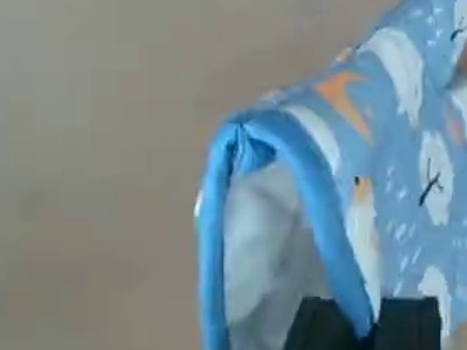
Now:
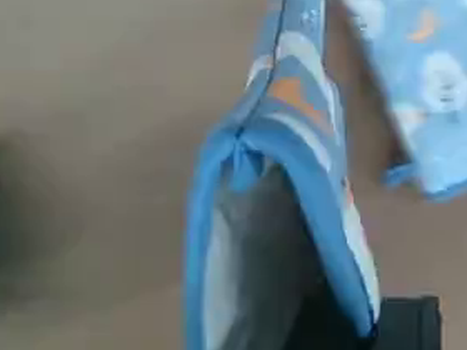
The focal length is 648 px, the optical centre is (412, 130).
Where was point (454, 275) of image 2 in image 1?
out of view
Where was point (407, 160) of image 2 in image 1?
out of view
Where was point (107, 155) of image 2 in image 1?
out of view
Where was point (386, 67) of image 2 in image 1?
out of view
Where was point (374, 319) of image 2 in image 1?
on the gripper
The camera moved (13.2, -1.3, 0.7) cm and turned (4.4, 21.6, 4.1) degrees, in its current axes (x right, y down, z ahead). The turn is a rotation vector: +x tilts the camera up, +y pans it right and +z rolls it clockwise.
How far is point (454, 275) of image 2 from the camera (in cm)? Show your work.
Same point in image 1: out of view, so can't triangulate
Depth: about 54.9 cm
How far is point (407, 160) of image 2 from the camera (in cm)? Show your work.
Same point in image 1: out of view, so can't triangulate
Depth: about 50.4 cm
